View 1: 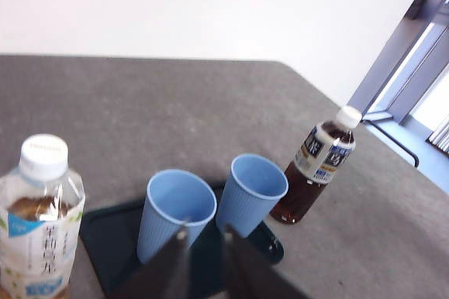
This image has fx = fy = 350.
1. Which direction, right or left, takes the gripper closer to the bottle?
left
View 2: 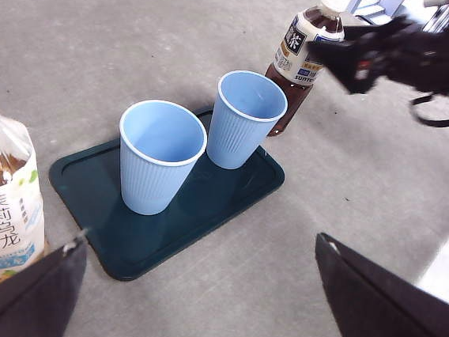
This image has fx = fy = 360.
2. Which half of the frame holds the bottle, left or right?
right
